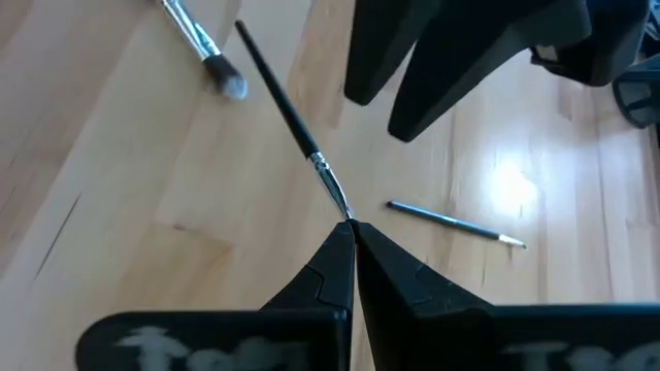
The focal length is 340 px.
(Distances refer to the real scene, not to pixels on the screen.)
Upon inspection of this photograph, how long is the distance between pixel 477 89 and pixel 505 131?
4.7cm

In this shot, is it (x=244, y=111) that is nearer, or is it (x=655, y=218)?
(x=244, y=111)

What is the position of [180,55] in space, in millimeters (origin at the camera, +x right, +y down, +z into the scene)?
(-85, -75, 194)

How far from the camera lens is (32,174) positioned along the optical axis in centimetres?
15.2

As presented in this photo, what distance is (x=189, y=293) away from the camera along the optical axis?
16.9 cm

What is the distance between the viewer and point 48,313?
14.4 cm

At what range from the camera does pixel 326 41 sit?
24.1 centimetres

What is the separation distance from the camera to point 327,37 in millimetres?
243

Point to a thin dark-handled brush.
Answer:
(294, 117)

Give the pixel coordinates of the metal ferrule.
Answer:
(342,209)

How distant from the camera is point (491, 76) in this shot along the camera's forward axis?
31.6 cm

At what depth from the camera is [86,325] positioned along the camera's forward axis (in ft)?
0.488

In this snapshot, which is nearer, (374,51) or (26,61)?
(374,51)

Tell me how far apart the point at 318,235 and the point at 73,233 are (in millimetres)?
123

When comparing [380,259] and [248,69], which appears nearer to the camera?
[380,259]

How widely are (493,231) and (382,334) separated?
22.8 cm

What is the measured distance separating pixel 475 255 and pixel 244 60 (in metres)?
0.217

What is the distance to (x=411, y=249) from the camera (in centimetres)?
23.3

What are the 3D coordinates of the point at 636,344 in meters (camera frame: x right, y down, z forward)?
(0.033, 0.017, 0.036)
